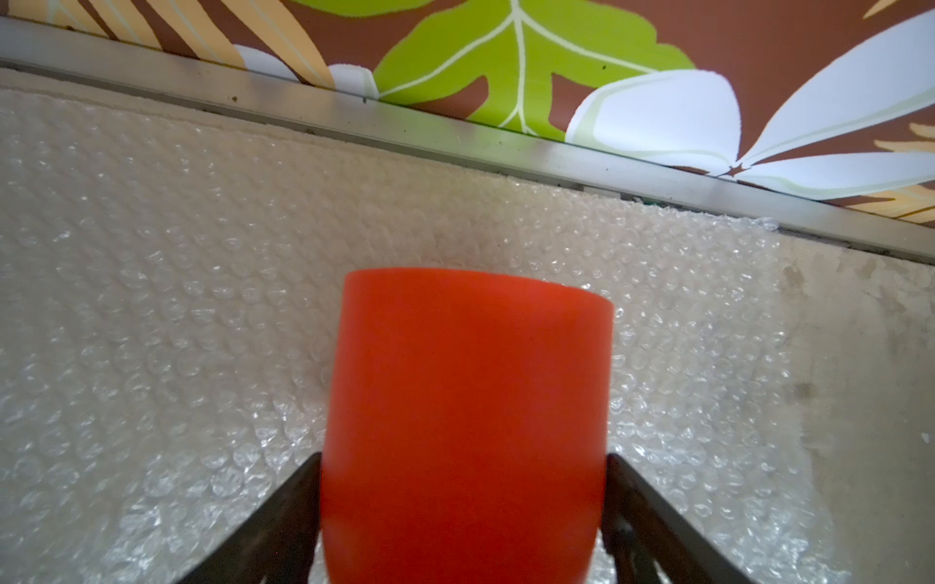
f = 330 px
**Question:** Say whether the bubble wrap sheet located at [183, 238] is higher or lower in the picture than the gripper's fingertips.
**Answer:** higher

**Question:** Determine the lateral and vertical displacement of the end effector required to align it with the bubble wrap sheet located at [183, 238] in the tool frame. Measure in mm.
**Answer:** 114 mm left; 45 mm up

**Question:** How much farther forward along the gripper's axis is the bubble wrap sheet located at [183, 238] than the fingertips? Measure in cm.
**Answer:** 6.5 cm

